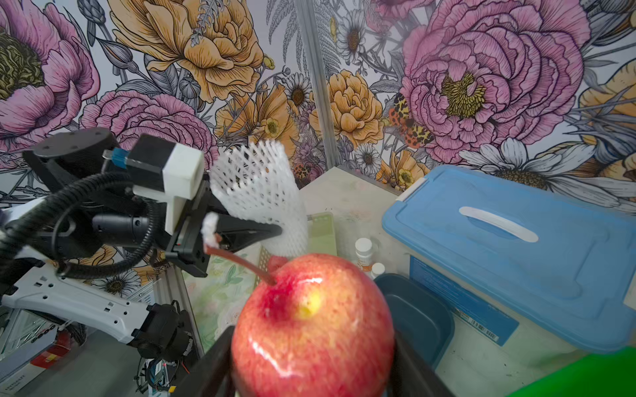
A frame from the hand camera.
- Give me the side offset to the blue-lidded box at (540, 248), measured from the fingertips. I need it in cm. Tell me briefly.
- Just about 34.9 centimeters to the right.
- How much more must the gripper move forward for its fingers to be level with the blue-lidded box at (540, 248)? I need it in cm. Tell me briefly.
- The blue-lidded box at (540, 248) is 22.0 centimeters ahead.
- How far is the apple at (312, 339) from where the fingertips are? I need it in cm. Tell me briefly.
- I'd put it at 3.0 centimeters.
